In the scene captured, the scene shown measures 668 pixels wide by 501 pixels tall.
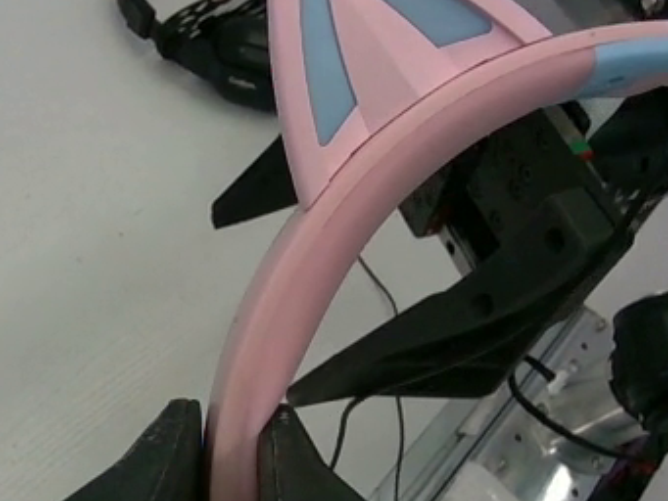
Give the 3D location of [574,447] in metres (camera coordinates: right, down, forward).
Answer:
(0.184, 0.151, 0.593)

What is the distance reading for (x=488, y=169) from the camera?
0.28 m

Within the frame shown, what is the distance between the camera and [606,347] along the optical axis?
63.6 centimetres

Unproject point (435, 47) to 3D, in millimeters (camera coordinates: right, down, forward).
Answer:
(17, -34, 137)

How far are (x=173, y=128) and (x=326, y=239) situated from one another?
535 mm

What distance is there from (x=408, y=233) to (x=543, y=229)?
442 mm

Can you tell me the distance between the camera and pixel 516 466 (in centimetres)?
57.8

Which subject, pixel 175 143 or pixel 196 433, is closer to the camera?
pixel 196 433

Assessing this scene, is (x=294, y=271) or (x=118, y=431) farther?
(x=118, y=431)

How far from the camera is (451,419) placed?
59.6 centimetres

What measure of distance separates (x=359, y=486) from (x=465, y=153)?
1.054 ft

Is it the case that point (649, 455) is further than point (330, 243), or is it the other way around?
point (649, 455)

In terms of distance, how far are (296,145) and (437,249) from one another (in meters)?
0.56

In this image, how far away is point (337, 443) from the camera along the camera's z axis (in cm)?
54.6

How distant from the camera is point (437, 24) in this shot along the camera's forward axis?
13.8 cm

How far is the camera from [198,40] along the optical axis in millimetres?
638

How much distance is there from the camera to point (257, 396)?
4.86 inches

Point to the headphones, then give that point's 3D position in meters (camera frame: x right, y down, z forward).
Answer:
(251, 382), at (-0.013, 0.022, 0.123)
